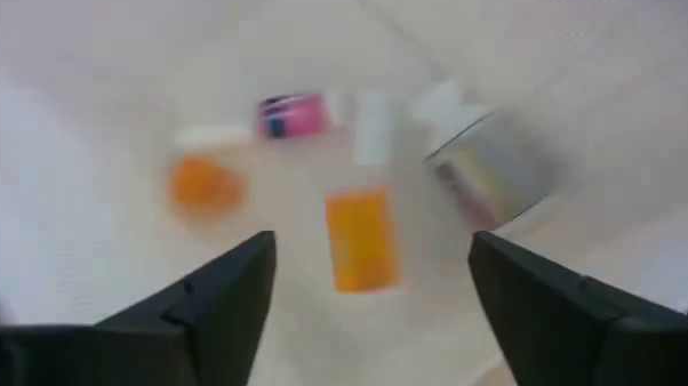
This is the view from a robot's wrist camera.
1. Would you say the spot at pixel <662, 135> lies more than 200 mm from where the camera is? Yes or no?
yes
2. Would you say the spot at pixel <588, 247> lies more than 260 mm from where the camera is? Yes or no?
yes
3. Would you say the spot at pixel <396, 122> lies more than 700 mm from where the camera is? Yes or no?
no
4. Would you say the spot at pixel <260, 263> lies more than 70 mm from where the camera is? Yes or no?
yes
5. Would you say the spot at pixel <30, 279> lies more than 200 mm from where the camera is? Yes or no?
yes
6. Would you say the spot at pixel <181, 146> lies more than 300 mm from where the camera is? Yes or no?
yes
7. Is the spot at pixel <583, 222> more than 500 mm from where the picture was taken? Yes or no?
no
